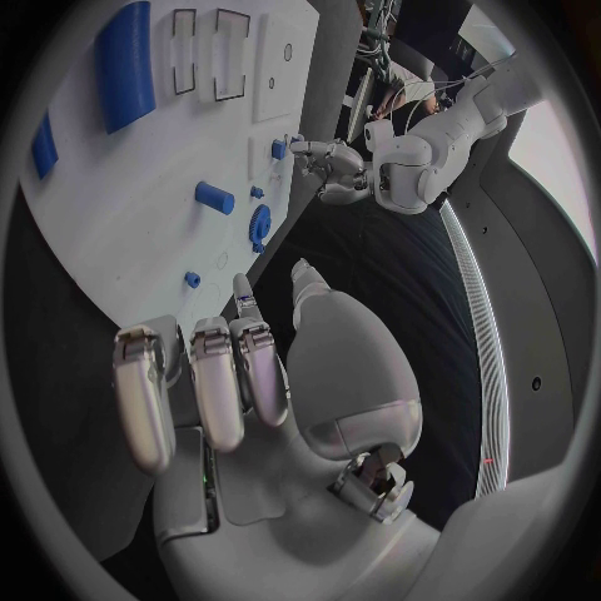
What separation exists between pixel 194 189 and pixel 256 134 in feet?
0.371

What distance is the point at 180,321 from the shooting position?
176mm

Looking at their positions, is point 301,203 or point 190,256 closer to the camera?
point 190,256

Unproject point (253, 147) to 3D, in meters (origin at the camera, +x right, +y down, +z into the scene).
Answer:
(-0.054, -0.158, 0.181)

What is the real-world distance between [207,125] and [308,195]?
20.29 inches

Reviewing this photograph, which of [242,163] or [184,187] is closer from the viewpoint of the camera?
[184,187]

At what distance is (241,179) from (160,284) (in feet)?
0.475

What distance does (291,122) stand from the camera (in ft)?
0.783

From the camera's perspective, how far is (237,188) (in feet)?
0.642

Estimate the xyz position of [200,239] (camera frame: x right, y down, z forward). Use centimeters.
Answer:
(-10.4, -5.3, 16.4)

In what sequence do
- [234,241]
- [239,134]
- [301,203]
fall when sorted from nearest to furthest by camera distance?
[239,134]
[234,241]
[301,203]

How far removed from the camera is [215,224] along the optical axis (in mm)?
182

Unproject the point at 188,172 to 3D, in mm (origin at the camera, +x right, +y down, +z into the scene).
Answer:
(-92, -88, 113)

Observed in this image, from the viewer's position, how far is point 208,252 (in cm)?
18.8

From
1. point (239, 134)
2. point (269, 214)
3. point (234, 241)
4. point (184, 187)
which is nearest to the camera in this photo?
point (184, 187)

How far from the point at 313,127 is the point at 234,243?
35.3 centimetres

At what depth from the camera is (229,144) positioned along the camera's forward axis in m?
0.146

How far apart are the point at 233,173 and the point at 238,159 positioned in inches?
0.61

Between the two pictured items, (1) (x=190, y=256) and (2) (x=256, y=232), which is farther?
(2) (x=256, y=232)

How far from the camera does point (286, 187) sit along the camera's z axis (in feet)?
1.161

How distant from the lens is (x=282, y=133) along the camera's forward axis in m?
0.230

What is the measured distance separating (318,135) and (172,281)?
1.713ft

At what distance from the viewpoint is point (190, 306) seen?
0.190 meters
